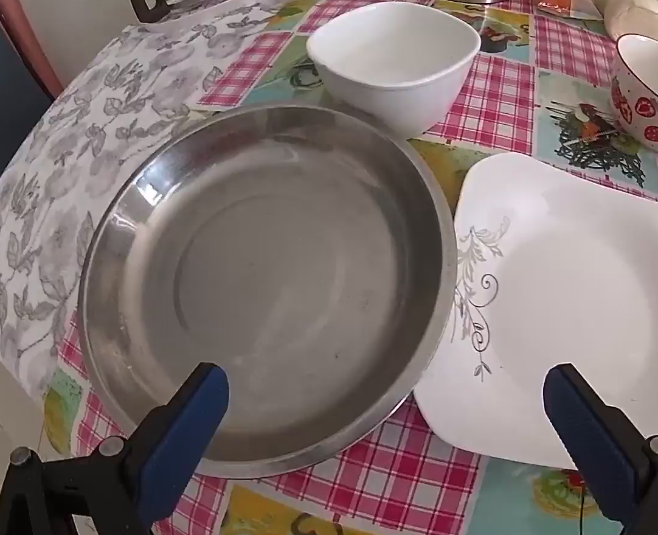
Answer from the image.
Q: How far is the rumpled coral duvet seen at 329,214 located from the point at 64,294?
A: Can't see any rumpled coral duvet
Q: Tell me if the point at 622,403 is nearer to the camera than 0.09 m. (yes/no)
A: No
Q: Is the square white plate seen at 574,292 farther from the camera than the point at 610,61? (yes/no)
A: No
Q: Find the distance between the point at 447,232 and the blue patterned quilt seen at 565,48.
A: Not in the image
Q: At which pixel can you see a steel plate, and how far away, in m?
A: 264,268, 0.23 m
Q: depth from camera for the worktop seen at 398,462
A: Approximately 0.16 m
